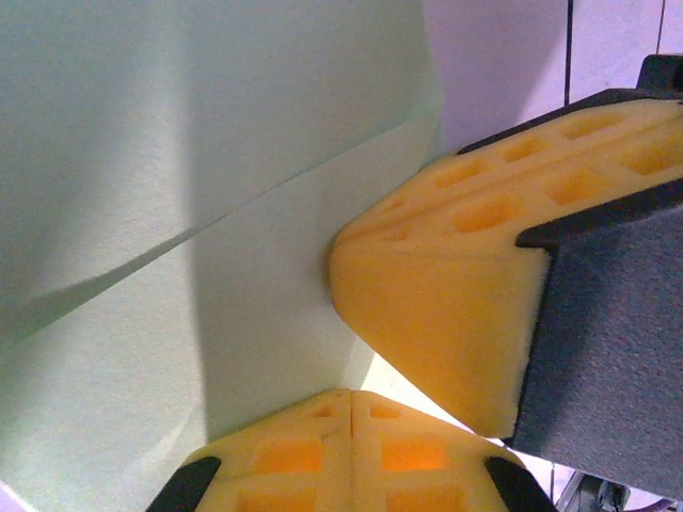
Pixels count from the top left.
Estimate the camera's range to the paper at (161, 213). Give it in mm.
59 mm
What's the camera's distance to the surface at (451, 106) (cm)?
9.9 cm
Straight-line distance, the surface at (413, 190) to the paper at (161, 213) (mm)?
49 mm
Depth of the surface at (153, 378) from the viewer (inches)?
2.5 in
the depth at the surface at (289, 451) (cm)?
7.2 cm
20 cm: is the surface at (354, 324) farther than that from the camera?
no
